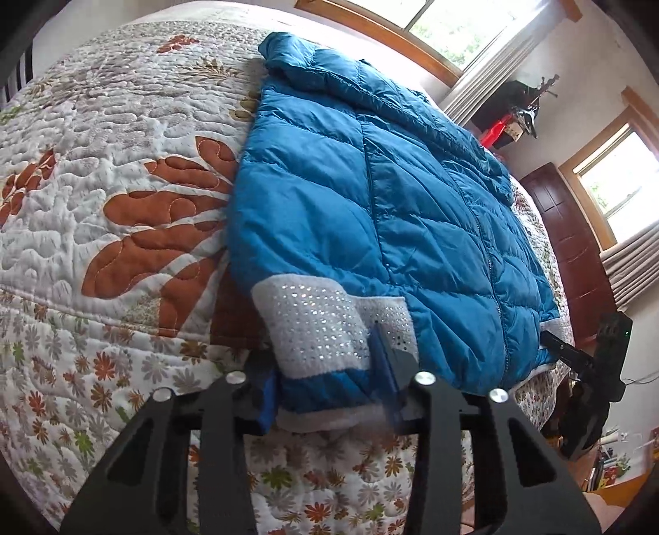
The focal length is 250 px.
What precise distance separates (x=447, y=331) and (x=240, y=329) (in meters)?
0.118

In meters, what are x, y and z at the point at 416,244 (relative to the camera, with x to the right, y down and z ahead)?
(0.060, -0.019, 0.171)

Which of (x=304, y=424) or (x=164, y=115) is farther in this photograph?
(x=164, y=115)

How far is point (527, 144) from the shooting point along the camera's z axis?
182.9cm

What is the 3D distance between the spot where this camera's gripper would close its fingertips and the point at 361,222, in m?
0.074

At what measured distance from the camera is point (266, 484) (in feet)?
0.276

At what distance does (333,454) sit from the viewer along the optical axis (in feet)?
0.342

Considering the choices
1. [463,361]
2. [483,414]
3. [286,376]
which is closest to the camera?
[483,414]

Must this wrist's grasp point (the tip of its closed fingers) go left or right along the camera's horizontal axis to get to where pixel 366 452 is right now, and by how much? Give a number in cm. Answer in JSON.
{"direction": "right", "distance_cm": 2.0}

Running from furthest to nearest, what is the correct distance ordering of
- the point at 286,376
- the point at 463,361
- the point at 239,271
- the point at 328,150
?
the point at 328,150 → the point at 463,361 → the point at 239,271 → the point at 286,376

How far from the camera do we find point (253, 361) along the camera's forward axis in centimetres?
8.8

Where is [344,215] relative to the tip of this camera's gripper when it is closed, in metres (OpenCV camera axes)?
(0.008, -0.068, 0.018)

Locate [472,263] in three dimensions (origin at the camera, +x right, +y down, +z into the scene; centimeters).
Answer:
(11.2, -0.6, 17.9)

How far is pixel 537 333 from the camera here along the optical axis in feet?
0.677

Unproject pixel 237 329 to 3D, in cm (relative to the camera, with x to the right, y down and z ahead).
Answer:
(-4.6, 2.9, 11.6)

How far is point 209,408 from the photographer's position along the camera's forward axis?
0.061 metres

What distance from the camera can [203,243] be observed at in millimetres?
126

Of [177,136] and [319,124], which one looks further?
[319,124]

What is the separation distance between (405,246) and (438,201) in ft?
0.214

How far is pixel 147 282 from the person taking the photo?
103 millimetres

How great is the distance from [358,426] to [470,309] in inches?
4.23

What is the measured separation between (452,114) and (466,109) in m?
0.155

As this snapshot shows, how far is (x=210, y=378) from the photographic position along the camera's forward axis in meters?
0.100

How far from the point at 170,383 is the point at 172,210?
0.096m

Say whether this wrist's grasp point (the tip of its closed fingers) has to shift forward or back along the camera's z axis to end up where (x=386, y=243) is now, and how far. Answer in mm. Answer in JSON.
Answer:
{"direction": "forward", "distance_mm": 40}

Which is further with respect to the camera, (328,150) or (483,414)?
(328,150)

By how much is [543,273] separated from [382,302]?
0.368 metres
